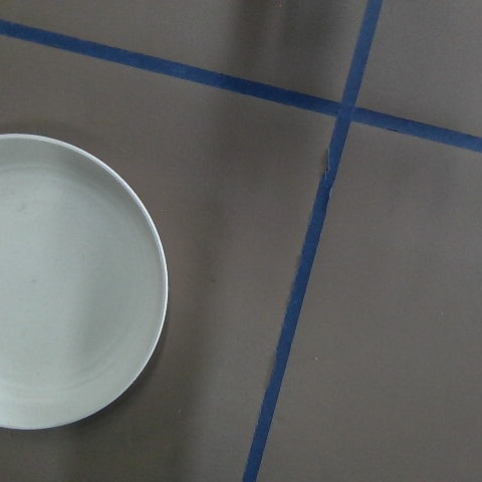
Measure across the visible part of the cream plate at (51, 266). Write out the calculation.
True size ≈ 20.2 cm
Edge pixels: (52, 140), (52, 426)
Size in the image = 426 − 140 = 286 px
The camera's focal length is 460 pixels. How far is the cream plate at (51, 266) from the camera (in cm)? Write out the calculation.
Depth = focal length × true size ÷ size in the image = 460 × 20.2 ÷ 286 = 32.5 cm
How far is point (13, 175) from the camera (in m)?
0.325
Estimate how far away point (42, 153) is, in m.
0.318
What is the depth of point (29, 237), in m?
0.335
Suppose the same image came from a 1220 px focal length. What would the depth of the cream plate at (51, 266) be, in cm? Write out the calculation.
Depth = focal length × true size ÷ size in the image = 1220 × 20.2 ÷ 286 = 86.2 cm
